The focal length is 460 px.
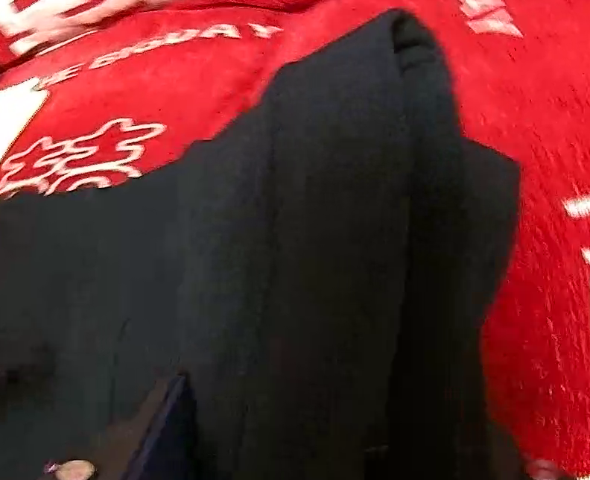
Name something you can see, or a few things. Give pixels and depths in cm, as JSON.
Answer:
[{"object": "pants", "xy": [316, 277], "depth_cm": 11.6}]

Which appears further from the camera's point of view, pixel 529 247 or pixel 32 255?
pixel 32 255

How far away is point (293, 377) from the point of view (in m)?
0.107

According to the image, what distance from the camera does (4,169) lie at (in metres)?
0.358

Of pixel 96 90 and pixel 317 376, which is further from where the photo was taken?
pixel 96 90

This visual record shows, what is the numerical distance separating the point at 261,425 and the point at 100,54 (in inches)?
18.47

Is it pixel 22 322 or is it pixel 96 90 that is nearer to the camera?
pixel 22 322

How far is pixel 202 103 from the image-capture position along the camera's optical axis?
0.350 m

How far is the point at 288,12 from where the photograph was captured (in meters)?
0.431

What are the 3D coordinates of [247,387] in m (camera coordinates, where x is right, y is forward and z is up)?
(-0.012, 0.109, -0.036)

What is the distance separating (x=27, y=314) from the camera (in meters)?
0.197

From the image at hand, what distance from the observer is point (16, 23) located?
478mm

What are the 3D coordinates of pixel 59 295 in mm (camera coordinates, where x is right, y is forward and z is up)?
(-112, 198, -25)

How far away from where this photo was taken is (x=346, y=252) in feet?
0.383

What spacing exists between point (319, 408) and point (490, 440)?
4.1cm

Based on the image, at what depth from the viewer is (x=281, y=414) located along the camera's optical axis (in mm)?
103

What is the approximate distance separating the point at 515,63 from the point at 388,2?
0.459ft

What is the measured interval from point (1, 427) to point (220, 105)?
27.4cm
